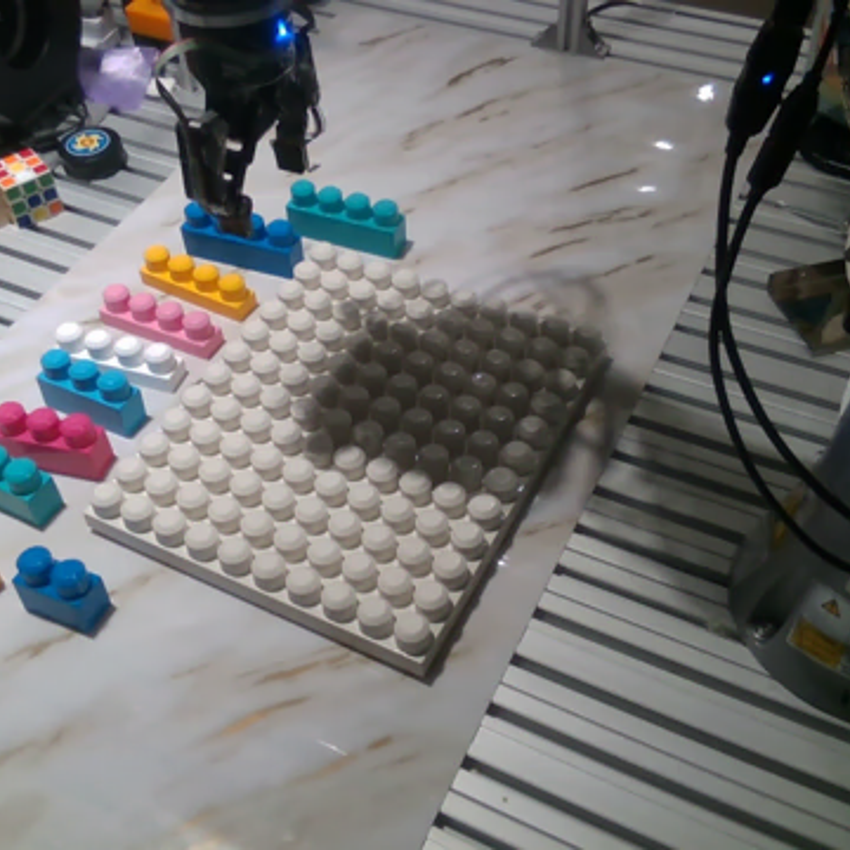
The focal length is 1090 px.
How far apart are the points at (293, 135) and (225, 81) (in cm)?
12.1
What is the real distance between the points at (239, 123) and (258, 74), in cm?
4.3
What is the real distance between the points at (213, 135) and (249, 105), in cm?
4.6
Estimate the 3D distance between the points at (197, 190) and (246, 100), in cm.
7.0
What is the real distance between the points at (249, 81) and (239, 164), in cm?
6.1
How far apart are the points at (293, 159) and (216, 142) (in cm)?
13.2
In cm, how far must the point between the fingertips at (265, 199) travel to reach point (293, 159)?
4.4
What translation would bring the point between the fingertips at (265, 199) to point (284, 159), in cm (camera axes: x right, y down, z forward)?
1.2, -3.6, 2.3
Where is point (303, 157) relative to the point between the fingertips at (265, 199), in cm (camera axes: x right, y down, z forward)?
2.8, -3.5, 1.2
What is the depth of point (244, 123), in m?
0.75
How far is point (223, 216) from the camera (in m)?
0.78
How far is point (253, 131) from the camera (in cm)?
75.3
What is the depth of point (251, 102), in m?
0.75
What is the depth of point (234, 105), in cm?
73.3
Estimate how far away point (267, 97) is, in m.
0.77
